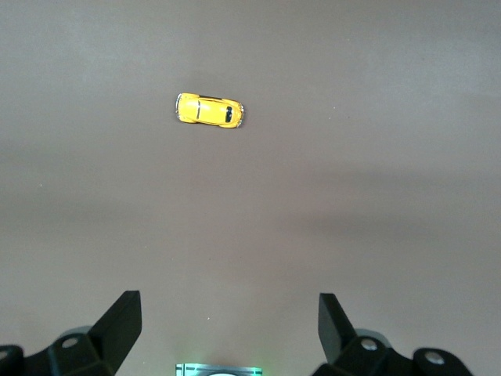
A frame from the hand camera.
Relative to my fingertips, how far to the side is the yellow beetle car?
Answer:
left by 3.6 cm
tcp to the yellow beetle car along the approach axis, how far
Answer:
34.9 cm
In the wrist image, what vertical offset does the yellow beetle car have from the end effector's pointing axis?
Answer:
up by 14.4 cm
